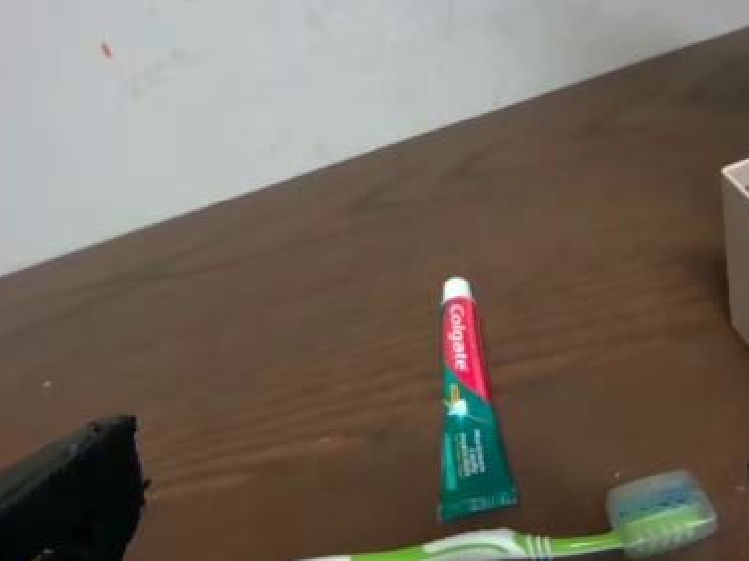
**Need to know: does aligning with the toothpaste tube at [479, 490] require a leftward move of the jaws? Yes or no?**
No

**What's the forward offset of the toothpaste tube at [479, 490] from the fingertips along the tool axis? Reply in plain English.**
The approach-axis offset between the TCP and the toothpaste tube at [479, 490] is 12.4 cm.

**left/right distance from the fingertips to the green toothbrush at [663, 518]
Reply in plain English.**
The TCP must translate sideways to align with the green toothbrush at [663, 518], by 8.5 cm to the right.

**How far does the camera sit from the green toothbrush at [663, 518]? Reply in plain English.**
From the lens, the green toothbrush at [663, 518] is about 23.5 cm away.

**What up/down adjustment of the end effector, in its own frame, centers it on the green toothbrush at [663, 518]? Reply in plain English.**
In the wrist camera image, the vertical offset of the green toothbrush at [663, 518] from the gripper's pointing line is 13.1 cm down.

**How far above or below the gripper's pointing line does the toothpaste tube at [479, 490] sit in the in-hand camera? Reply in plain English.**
Relative to where the jaws point in the wrist view, the toothpaste tube at [479, 490] is 15.3 cm down.

